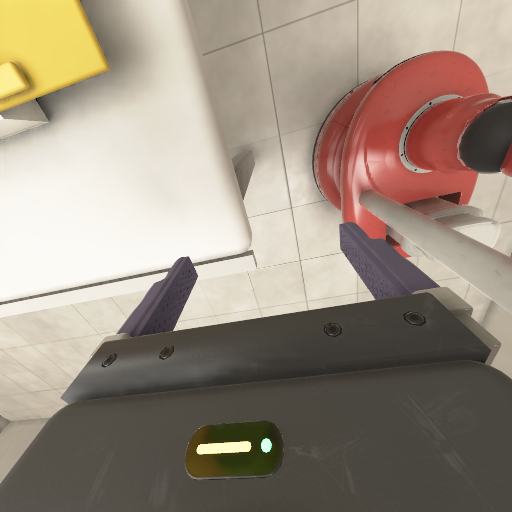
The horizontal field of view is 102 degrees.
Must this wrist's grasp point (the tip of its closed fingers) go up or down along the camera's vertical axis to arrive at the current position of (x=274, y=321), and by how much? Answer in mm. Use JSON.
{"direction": "down", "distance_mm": 23}

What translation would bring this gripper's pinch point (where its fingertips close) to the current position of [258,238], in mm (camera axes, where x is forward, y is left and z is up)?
(895, -8, 87)

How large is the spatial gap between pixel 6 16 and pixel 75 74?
3.6cm

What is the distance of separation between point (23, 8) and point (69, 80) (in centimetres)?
3.1

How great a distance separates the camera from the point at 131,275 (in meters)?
0.26

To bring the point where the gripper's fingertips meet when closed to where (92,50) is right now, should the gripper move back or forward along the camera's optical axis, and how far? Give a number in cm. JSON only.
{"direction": "back", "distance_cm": 3.8}

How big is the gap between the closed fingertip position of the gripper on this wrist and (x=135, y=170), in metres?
0.14

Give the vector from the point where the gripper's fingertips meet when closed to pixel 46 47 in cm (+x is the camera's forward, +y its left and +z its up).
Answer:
(-3.8, 12.3, 11.4)

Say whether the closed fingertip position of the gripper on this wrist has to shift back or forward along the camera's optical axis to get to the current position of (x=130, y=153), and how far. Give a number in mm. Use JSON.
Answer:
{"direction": "forward", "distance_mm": 30}

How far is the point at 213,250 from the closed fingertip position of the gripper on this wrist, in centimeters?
9.4

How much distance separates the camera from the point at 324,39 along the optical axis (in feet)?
2.21

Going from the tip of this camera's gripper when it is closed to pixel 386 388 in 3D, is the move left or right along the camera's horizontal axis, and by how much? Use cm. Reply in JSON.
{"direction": "right", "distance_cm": 2.1}

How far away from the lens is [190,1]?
2.103ft

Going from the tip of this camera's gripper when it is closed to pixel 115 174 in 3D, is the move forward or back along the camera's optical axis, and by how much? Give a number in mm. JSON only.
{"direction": "forward", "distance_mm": 40}

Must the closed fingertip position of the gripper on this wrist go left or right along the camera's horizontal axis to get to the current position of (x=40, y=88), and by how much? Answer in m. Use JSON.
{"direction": "left", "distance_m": 0.136}

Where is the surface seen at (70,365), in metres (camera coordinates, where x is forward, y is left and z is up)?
(1.694, 1.542, -0.910)

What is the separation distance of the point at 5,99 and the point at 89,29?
73mm

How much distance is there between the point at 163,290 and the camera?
0.12m

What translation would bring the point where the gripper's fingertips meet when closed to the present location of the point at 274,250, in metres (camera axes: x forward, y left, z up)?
(0.928, -0.093, 0.026)

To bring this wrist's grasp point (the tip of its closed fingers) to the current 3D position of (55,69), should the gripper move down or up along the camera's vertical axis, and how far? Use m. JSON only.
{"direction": "up", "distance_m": 0.106}
